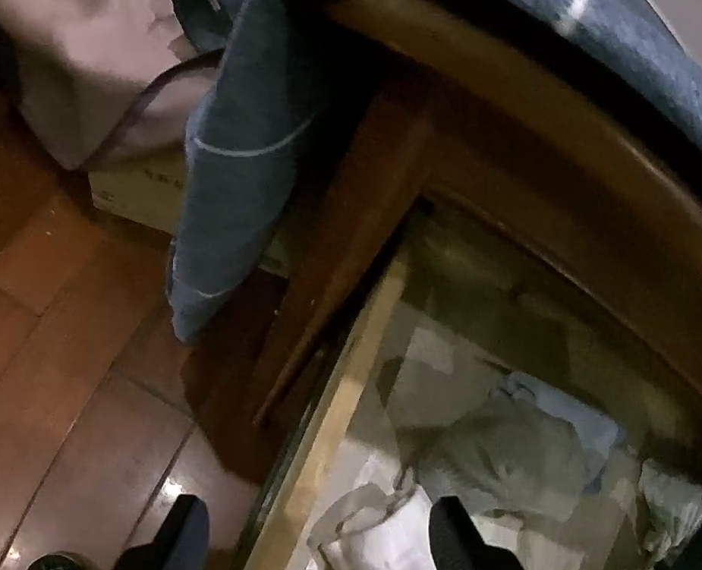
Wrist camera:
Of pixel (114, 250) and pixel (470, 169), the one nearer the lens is pixel (470, 169).
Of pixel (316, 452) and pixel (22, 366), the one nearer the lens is pixel (316, 452).
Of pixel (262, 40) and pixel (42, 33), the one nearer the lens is pixel (262, 40).
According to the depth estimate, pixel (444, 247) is 325 mm from the camera.
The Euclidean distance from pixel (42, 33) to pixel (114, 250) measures 284 mm.
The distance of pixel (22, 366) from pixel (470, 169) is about 508 mm.
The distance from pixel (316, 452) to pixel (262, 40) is 145 mm.
